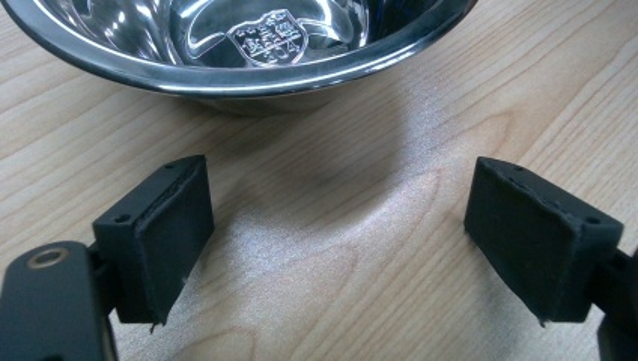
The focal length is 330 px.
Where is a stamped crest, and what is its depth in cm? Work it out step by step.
Location: (268, 39)
Opposite edges: (241, 54), (302, 29)
Size in pixels = √((302 - 241)² + (54 - 29)²) = 66 px
Real size ≈ 2.8 cm
Distance = focal length × real size / size in pixels = 330 × 2.8 / 66 = 14.0 cm
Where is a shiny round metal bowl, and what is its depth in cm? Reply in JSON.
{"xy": [215, 50], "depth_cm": 13.0}
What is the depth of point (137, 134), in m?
0.115
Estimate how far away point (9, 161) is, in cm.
11.0
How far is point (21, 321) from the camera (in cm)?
4.4
